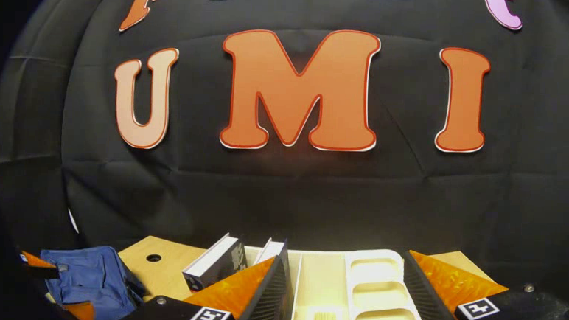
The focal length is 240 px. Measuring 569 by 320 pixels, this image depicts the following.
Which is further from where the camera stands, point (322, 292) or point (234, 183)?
point (234, 183)

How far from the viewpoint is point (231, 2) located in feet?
1.779

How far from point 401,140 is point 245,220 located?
1.572 ft

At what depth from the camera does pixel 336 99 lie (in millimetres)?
509

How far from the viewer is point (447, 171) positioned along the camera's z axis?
1.668ft

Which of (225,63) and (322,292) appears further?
(225,63)

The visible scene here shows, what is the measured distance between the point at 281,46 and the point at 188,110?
0.305 meters

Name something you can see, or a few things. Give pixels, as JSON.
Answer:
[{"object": "shelf", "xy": [377, 312]}]

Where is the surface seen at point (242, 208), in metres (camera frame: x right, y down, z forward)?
(-0.118, 0.149, 0.637)

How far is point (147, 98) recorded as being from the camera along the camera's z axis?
614mm

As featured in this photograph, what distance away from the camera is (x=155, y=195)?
2.320 ft

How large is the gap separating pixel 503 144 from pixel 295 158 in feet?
1.965

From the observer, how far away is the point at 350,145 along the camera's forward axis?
1.729 feet

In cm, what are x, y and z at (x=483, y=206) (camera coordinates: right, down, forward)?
(57.5, 16.6, 50.8)

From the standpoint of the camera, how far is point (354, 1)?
18.72 inches

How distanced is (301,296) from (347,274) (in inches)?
5.71

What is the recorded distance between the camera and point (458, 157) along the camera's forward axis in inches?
19.53
